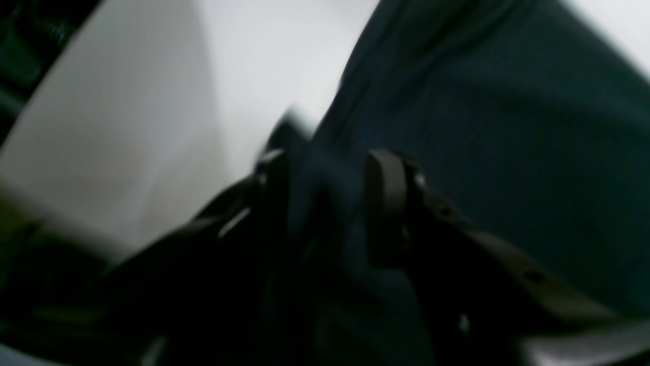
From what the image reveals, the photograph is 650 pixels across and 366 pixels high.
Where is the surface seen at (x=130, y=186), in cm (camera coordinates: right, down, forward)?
(-12.3, 0.1, 16.8)

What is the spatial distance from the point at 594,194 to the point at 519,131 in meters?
0.073

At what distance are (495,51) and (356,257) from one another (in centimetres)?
19.7

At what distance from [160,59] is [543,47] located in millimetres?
296

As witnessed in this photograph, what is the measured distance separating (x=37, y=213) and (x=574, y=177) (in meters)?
0.358

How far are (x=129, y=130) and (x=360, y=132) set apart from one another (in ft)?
0.487

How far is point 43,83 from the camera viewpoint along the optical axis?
0.567 feet

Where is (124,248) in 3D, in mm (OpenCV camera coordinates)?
(-121, 37, 161)

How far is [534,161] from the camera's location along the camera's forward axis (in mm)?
203

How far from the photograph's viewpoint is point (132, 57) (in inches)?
7.26

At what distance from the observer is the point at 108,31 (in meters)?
0.186

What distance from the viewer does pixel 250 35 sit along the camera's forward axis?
0.200 meters

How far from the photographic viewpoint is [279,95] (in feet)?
0.636

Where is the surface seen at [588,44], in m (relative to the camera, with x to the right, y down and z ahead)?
(0.220, -0.120, 0.231)

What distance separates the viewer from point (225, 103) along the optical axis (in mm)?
187

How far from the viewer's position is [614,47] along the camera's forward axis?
0.241 meters

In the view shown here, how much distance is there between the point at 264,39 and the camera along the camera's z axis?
7.91 inches

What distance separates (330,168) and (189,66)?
0.397 ft
